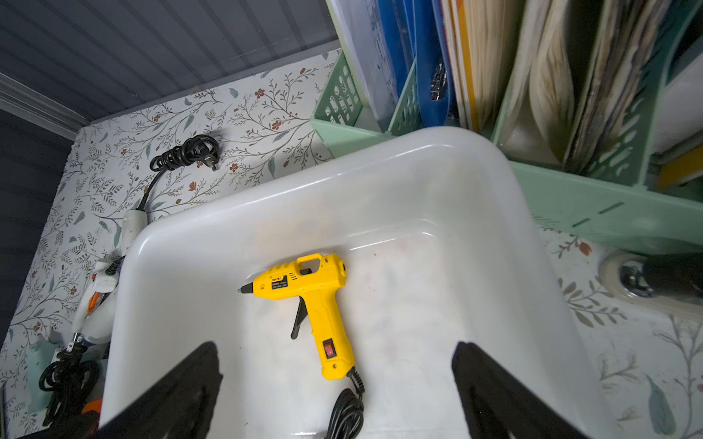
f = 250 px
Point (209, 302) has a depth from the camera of 0.266 meters.
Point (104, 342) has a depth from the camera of 0.348 meters.
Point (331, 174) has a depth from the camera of 0.178 meters.
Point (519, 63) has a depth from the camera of 0.153 meters.
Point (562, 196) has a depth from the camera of 0.181 meters.
